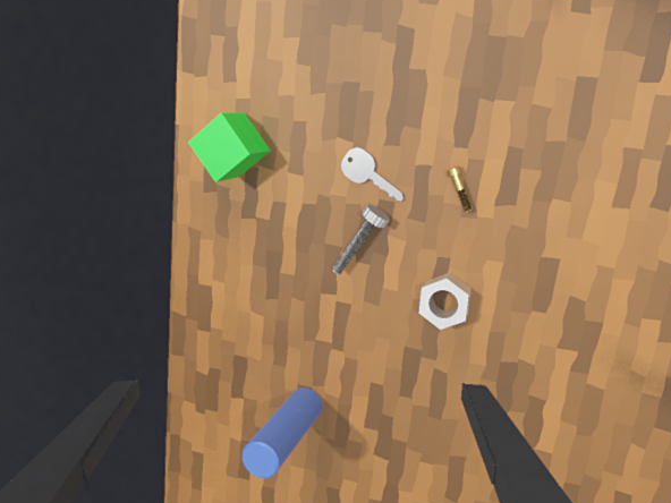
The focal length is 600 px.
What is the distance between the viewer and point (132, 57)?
842 millimetres

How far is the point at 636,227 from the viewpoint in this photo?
376 mm

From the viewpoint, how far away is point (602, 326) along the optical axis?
396 mm

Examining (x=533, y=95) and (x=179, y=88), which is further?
(x=179, y=88)

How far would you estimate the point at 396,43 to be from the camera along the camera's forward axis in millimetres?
399

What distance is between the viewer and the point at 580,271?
1.287ft

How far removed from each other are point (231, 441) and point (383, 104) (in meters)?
0.307

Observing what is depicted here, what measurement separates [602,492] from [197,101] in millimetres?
408

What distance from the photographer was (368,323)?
44.9 centimetres

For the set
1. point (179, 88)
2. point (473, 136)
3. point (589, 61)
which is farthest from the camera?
point (179, 88)

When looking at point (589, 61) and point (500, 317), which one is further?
point (500, 317)

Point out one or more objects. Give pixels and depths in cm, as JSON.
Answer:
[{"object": "bolt", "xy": [459, 187], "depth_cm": 39.9}, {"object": "cylinder", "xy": [281, 433], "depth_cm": 41.5}, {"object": "block", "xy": [229, 146], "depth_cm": 41.7}, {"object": "nut", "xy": [434, 310], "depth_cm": 42.0}, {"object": "key", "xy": [366, 171], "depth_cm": 42.1}]

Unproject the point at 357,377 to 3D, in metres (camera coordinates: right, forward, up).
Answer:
(0.017, 0.462, -0.097)

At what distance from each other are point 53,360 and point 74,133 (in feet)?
0.980

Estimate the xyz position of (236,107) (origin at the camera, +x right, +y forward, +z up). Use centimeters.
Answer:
(-7.3, 44.6, 10.6)

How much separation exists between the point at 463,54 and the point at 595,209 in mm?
130

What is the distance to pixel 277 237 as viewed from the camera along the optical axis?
45.9 centimetres

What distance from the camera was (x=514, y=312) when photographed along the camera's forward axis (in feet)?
1.353
